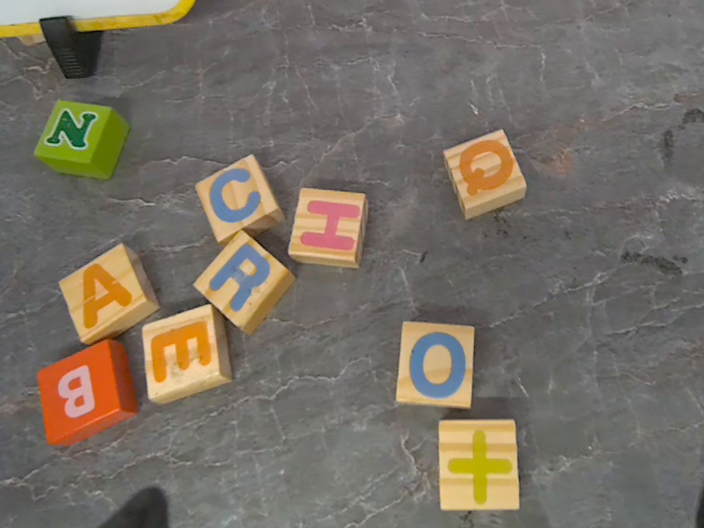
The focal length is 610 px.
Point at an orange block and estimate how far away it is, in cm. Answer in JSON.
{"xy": [85, 387], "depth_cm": 24.8}
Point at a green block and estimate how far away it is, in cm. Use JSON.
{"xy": [85, 133], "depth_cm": 28.9}
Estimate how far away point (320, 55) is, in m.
0.32
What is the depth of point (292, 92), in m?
0.32
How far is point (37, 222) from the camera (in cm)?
29.5
